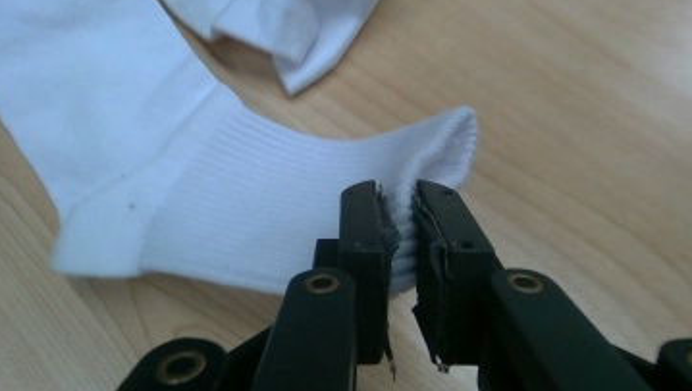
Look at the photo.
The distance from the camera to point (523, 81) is 19.0 centimetres.
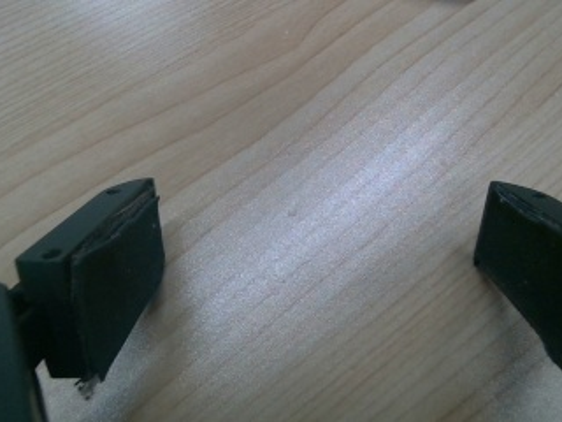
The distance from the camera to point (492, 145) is 11.5 centimetres.
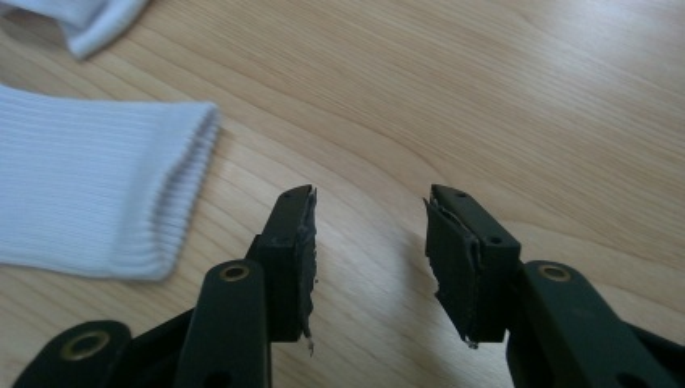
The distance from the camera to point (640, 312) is 11.4 centimetres.
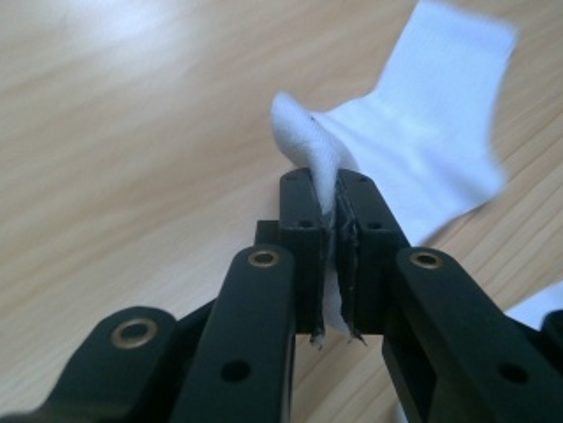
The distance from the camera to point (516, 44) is 25.7 centimetres.
